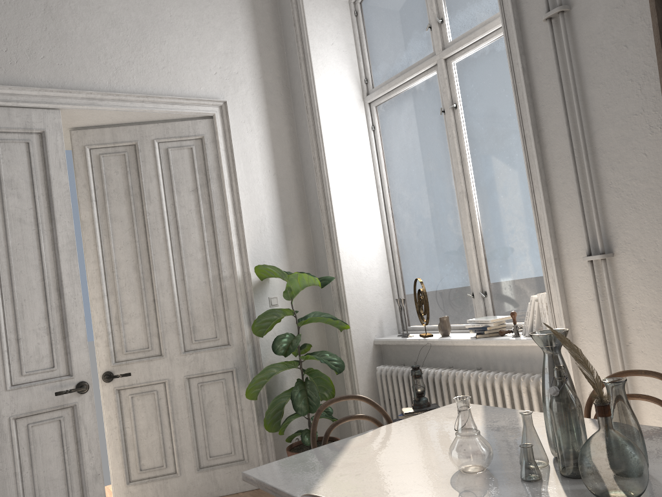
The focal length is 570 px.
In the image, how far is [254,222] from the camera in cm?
446

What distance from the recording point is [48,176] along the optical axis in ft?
12.2

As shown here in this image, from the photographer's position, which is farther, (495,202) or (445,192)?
(445,192)

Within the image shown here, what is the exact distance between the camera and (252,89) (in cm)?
460

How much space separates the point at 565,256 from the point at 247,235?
242 cm

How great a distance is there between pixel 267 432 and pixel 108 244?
5.97 feet

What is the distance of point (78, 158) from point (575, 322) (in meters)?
3.51

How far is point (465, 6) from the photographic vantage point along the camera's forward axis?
3822 millimetres

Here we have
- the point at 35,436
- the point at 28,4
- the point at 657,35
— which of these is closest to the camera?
the point at 657,35

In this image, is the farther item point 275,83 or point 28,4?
point 275,83

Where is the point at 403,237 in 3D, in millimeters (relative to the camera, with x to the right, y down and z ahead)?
(576, -129, 4544)

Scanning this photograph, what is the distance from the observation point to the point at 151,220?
13.9 feet

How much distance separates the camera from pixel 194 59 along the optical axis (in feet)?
14.3

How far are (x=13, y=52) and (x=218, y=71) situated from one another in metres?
1.40

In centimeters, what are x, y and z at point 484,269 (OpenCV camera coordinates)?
(103, 11, 386)

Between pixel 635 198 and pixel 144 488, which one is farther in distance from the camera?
pixel 144 488

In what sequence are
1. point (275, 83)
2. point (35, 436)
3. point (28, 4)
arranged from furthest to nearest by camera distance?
point (275, 83), point (28, 4), point (35, 436)

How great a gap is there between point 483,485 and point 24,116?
352 centimetres

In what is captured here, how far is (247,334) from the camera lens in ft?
14.1

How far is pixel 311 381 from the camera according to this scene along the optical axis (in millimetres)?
3959

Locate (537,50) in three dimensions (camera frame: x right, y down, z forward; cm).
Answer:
(102, -100, 282)

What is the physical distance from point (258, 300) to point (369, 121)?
171 cm

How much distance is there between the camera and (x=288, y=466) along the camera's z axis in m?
2.05
